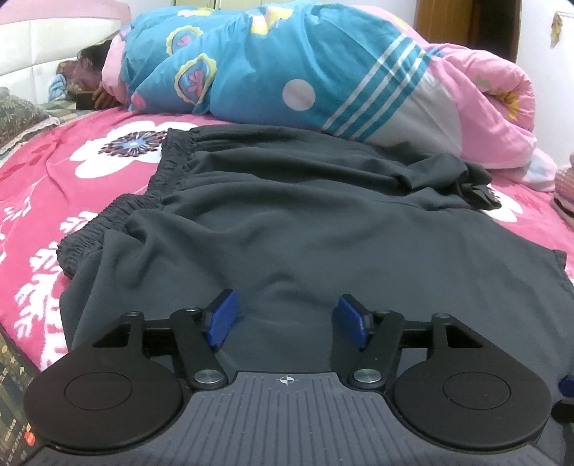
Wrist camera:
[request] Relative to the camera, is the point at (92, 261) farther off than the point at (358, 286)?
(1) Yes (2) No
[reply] 2
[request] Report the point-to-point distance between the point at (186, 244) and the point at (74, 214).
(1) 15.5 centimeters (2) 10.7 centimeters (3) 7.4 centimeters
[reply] 1
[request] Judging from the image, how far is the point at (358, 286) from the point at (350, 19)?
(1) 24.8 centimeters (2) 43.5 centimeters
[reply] 2
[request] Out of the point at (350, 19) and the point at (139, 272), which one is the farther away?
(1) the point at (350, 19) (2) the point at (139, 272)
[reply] 1
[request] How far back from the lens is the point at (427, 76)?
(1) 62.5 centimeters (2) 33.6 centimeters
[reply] 2
